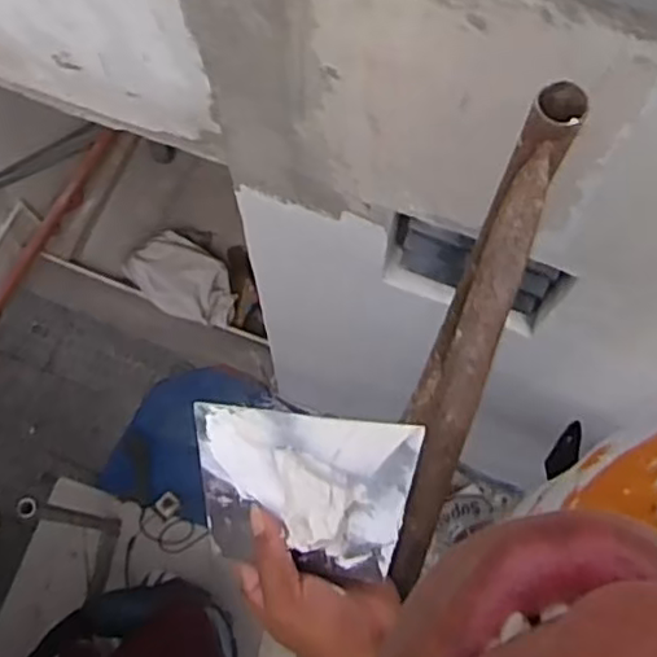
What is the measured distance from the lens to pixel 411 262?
1748 millimetres

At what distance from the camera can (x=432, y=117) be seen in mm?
1125

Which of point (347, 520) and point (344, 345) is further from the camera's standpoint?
point (344, 345)

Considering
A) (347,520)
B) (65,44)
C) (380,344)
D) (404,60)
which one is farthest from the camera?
(380,344)

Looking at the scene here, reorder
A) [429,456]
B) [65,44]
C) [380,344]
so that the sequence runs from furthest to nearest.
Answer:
[380,344] → [65,44] → [429,456]

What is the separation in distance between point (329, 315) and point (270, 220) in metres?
0.350

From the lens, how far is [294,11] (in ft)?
3.274

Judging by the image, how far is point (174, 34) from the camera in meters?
1.190

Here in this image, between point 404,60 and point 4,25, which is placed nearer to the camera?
point 404,60

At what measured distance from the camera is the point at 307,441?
0.494 metres

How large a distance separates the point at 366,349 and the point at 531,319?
70.8 centimetres

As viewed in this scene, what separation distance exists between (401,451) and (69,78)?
1.281 meters

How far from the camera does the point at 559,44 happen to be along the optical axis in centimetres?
86.0

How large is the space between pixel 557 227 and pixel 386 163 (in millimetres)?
299

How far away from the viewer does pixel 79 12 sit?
4.105 feet

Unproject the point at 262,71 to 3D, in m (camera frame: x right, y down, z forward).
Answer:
(-0.101, -0.394, 1.179)

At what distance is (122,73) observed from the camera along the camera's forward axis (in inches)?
54.11

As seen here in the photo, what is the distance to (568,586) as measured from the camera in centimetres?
12.6

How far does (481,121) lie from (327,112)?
0.253 meters

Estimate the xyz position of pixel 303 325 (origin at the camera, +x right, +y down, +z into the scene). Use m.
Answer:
(-0.077, -0.008, 2.426)

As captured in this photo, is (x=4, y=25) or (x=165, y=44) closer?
(x=165, y=44)

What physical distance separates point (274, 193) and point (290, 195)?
4.9cm

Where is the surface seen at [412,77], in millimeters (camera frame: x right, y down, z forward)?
(113, -338, 1036)
